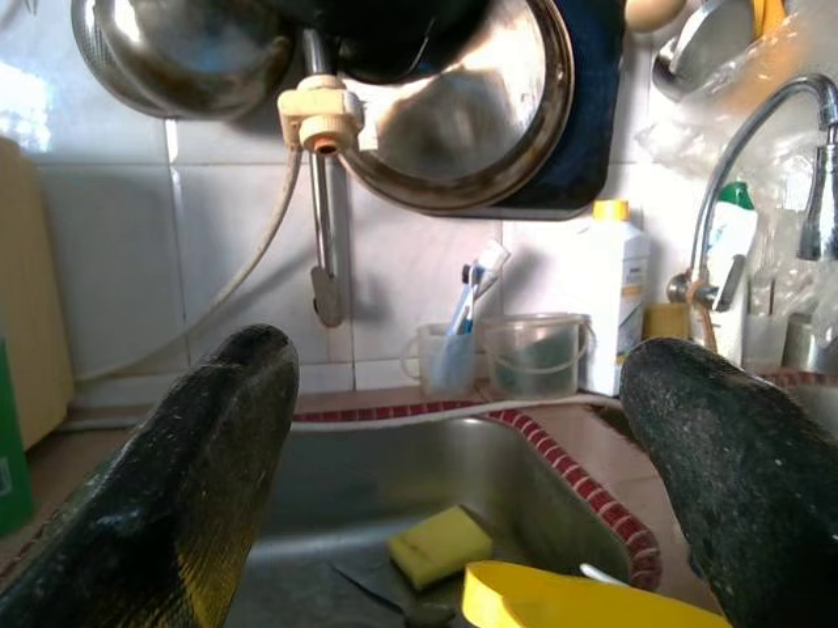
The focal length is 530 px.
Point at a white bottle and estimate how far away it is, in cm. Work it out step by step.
Location: (606, 288)
Edges: (591, 390), (611, 201)
Size in pixels = sqrt((611 - 591)^2 + (390 - 201)^2) = 190 px
Physical size ≈ 21.9 cm
Depth = focal length * physical size / size in pixels = 530 * 21.9 / 190 = 61.1 cm
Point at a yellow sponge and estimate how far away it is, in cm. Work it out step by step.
Location: (432, 550)
Edges: (398, 566), (480, 527)
Size in pixels = sqrt((480 - 398)^2 + (566 - 527)^2) = 91 px
Physical size ≈ 9.5 cm
Depth = focal length * physical size / size in pixels = 530 * 9.5 / 91 = 55.3 cm
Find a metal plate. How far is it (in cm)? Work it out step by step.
Location: (464, 134)
Edges: (355, 173), (572, 60)
Size in pixels = sqrt((572 - 355)^2 + (173 - 60)^2) = 245 px
Physical size ≈ 26.1 cm
Depth = focal length * physical size / size in pixels = 530 * 26.1 / 245 = 56.5 cm
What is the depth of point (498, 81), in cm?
52.7
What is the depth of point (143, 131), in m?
0.558
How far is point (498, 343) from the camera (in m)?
0.575
